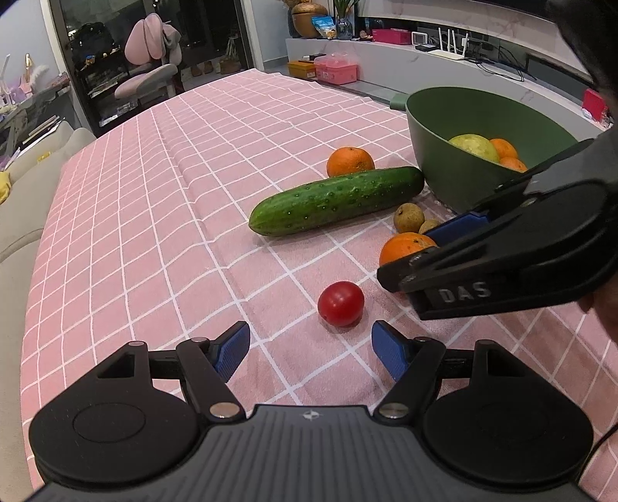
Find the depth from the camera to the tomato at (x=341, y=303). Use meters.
Approx. 0.176 m.
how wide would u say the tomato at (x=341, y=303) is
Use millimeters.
Approx. 30 mm.
